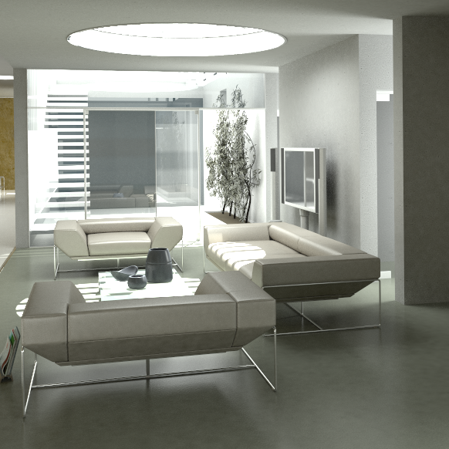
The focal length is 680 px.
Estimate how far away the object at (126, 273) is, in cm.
667.1
